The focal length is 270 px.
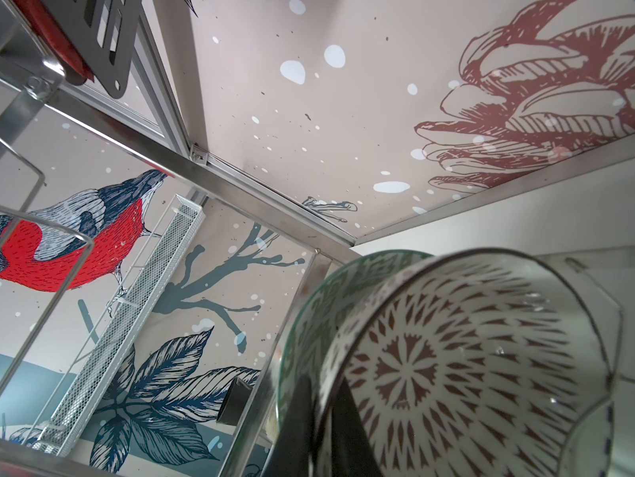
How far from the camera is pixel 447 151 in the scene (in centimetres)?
29.8

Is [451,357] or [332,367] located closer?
[332,367]

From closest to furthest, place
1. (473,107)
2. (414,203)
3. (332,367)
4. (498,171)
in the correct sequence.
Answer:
(332,367)
(473,107)
(498,171)
(414,203)

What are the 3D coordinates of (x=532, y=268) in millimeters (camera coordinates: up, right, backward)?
(-11, 82, -101)

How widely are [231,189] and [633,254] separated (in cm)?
23.6

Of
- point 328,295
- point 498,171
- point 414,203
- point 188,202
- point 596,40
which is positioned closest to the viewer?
point 328,295

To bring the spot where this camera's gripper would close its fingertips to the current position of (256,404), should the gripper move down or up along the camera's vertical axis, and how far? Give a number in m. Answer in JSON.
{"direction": "down", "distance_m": 0.042}

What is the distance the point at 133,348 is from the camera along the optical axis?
1.787 ft

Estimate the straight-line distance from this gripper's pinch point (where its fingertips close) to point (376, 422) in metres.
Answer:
0.046

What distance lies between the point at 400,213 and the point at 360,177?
95 mm

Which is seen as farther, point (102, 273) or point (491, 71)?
point (102, 273)

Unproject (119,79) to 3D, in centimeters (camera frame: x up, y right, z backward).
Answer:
(10.4, -13.7, -18.6)

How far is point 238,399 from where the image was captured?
40.4 centimetres

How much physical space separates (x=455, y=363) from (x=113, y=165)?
702 mm

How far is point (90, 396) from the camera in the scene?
1.537 ft

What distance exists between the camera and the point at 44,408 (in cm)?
49.5

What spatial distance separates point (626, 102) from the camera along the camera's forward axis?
18.1 cm

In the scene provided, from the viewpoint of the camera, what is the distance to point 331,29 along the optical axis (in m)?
0.243

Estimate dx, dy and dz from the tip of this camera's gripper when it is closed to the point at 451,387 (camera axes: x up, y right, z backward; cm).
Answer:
(-1.8, 6.4, -3.4)

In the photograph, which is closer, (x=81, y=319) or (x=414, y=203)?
(x=414, y=203)

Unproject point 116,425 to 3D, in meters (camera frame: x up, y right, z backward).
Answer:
(-0.333, -0.383, -0.521)

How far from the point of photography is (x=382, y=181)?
40.7 centimetres

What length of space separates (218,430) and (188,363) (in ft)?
0.469

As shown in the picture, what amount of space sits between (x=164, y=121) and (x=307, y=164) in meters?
0.241

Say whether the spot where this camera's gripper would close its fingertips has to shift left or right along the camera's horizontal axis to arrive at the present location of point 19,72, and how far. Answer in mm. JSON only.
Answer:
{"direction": "left", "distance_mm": 161}

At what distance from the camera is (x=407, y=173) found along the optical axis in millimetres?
364

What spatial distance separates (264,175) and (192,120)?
16.5 centimetres
